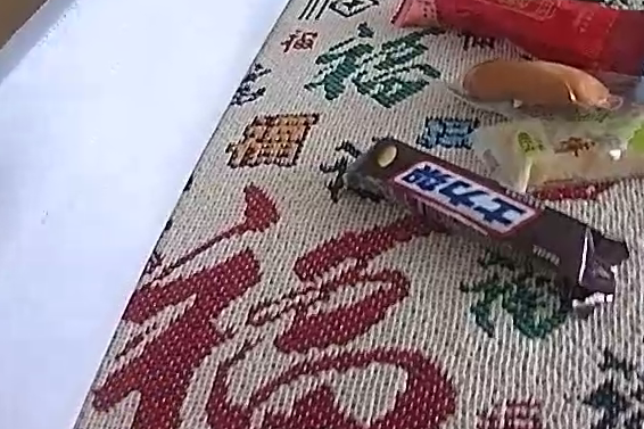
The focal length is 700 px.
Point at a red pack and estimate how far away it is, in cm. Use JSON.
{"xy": [525, 15], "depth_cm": 29.5}
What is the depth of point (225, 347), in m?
0.222
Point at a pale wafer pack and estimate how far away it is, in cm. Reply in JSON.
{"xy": [609, 151], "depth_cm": 24.1}
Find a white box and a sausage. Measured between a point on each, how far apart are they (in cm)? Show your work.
White box: pixel (31, 102), depth: about 17.6 cm
Sausage: pixel (535, 83), depth: about 26.5 cm
Gap in the image plane: about 15.9 cm
Depth gap = 26.5 - 17.6 = 8.9 cm
Distance = sqrt(gap in the image plane^2 + depth gap^2) = sqrt(15.9^2 + 8.9^2) = 18.2 cm
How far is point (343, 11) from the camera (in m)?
0.364
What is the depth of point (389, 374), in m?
0.208
